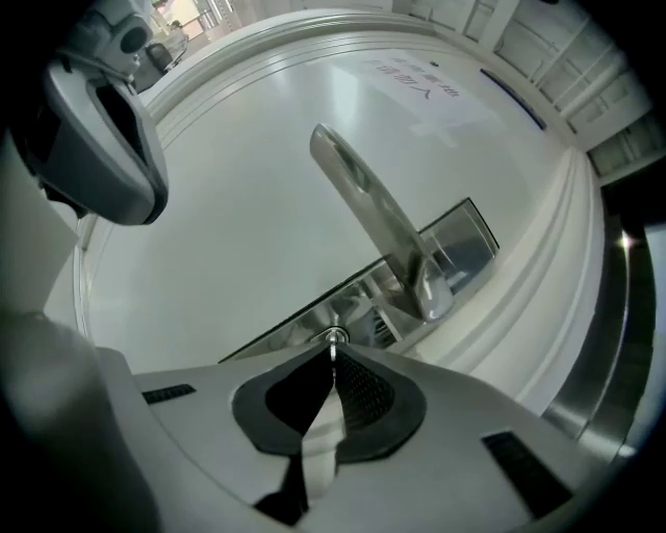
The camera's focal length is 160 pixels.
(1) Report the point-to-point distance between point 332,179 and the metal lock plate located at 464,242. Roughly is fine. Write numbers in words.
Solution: five inches
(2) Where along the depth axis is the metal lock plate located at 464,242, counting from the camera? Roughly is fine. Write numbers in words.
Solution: five inches
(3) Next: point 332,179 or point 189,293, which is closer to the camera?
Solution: point 332,179
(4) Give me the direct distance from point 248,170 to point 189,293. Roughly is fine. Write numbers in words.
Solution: six inches
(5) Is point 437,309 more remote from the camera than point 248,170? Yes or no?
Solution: no
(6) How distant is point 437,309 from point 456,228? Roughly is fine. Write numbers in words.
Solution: four inches
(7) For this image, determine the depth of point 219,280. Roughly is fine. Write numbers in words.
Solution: six inches
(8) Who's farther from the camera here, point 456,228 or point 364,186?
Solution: point 456,228
